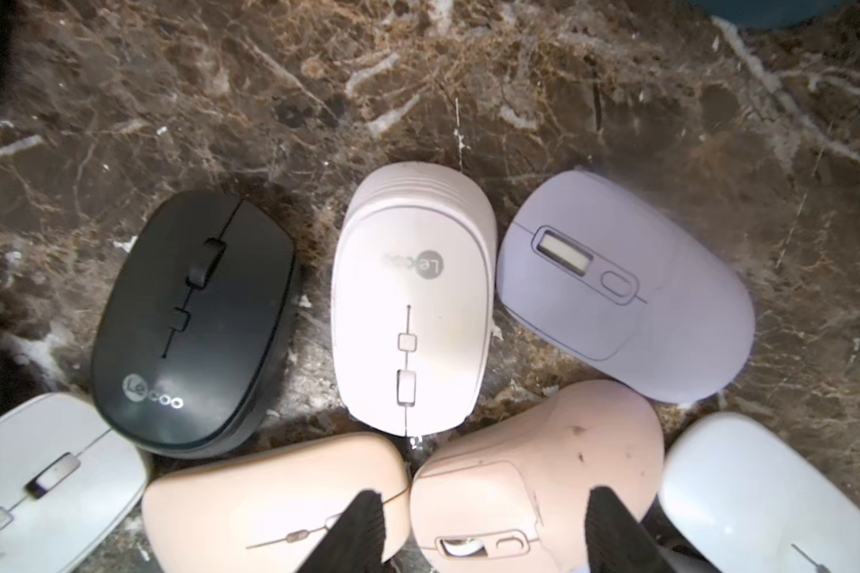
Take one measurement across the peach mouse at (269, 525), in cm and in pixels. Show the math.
Actual span ≈ 10.6 cm
Opposite edges: (154, 552), (409, 493)
Span in pixels = √((409 - 154)² + (552 - 493)²) = 262 px
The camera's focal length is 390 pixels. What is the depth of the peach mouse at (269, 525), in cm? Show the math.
Distance from the camera = focal length × actual span / span in pixels = 390 × 10.6 / 262 = 15.8 cm
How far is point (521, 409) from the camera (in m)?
0.177
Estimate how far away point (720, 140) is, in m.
0.158
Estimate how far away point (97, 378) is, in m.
0.139
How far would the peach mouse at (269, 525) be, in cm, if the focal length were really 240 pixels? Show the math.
Distance from the camera = focal length × actual span / span in pixels = 240 × 10.6 / 262 = 9.7 cm
